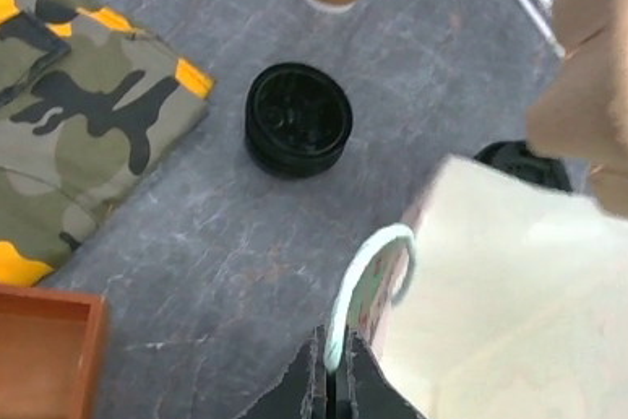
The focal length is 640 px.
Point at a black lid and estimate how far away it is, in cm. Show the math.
Position in the image: (296, 111)
Opposite edges: (298, 64), (298, 176)
Size in the image = 176 - 64 = 112 px
Physical size: about 9.5 cm
Depth = focal length * physical size / size in the image = 640 * 9.5 / 112 = 54.3 cm
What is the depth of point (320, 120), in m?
0.545
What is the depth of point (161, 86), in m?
0.526
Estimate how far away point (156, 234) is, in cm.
51.1
